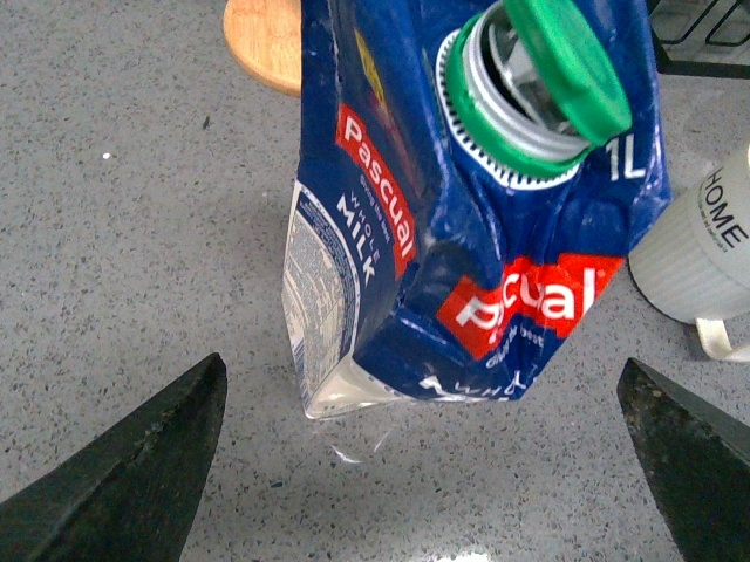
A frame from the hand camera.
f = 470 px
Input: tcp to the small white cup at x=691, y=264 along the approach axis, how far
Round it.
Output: 6 inches
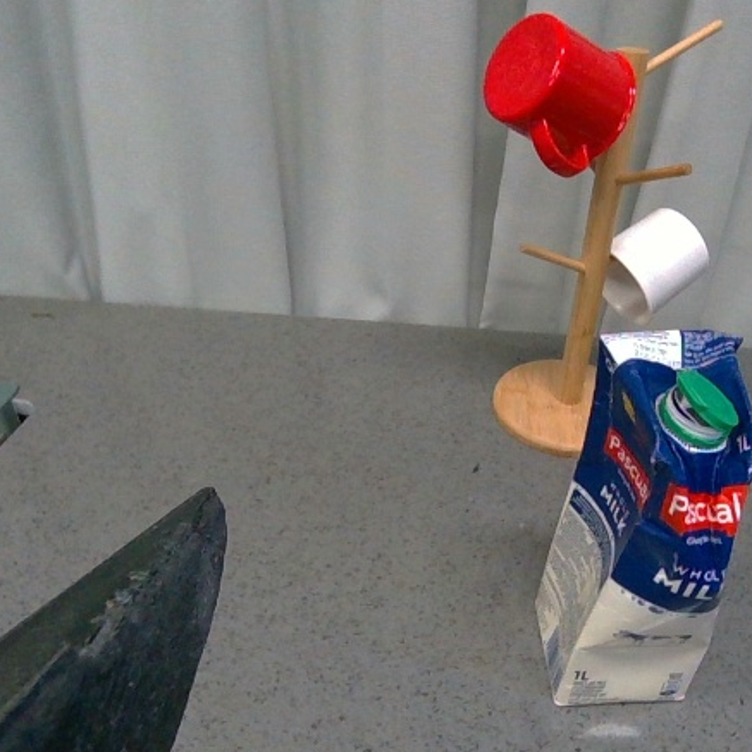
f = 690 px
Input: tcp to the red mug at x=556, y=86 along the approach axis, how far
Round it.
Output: 14 inches
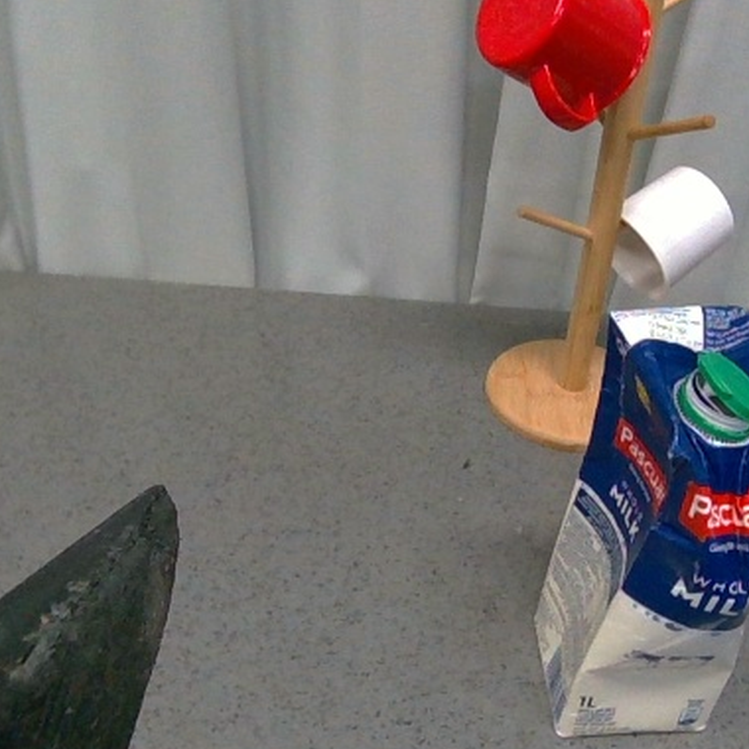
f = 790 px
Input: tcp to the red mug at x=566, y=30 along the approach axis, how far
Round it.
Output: 14 inches
